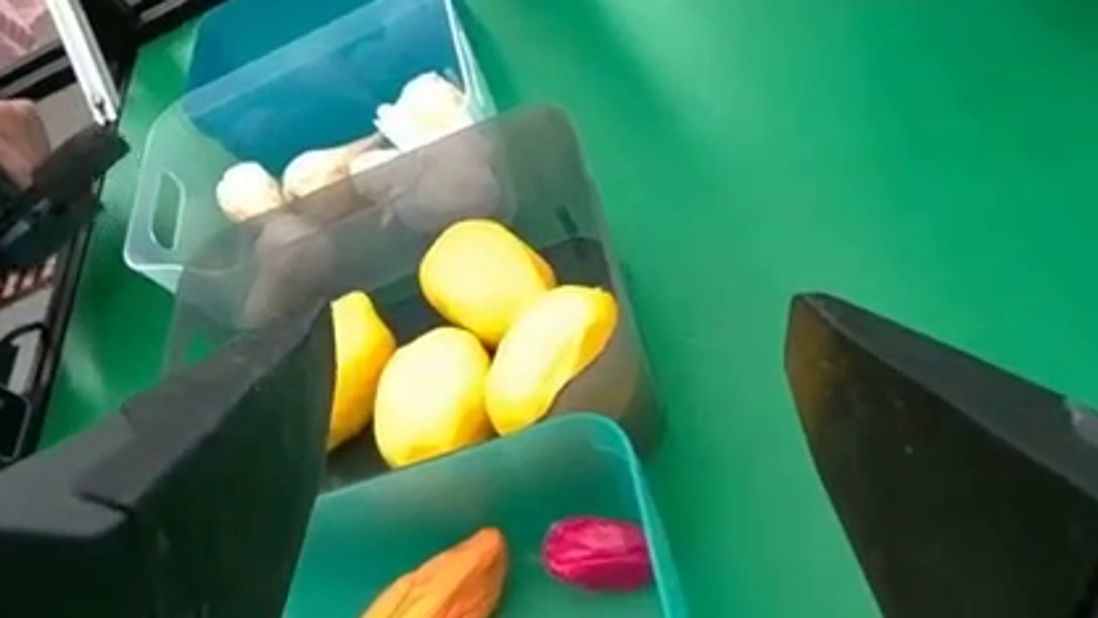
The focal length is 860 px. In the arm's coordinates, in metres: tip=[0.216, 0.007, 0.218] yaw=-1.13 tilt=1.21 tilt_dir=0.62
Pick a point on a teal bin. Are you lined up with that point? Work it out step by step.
Teal bin: at (558, 471)
Going straight down, the gripper lands: below the image
Gap right in the image ≈ -0.065 m
Gap up in the image ≈ 0.088 m
Image right, in the arm's axes = (cos(yaw), sin(yaw)) = (cos(-1.13), sin(-1.13)) = (0.427, -0.904)
Image up, in the arm's axes = (-sin(yaw), cos(yaw)) = (0.904, 0.427)
Move = gap right × image right + gap up × image up = -0.065 × (0.427, -0.904) + 0.088 × (0.904, 0.427) = (0.052, 0.096) m
New position = tip + move = (0.216, 0.007) + (0.052, 0.096) = (0.268, 0.103) m
Distance to move = √(0.052² + 0.096²) = 0.109 m
Lined up (within 0.02 m)? 0.109 ≥ 0.02, so no
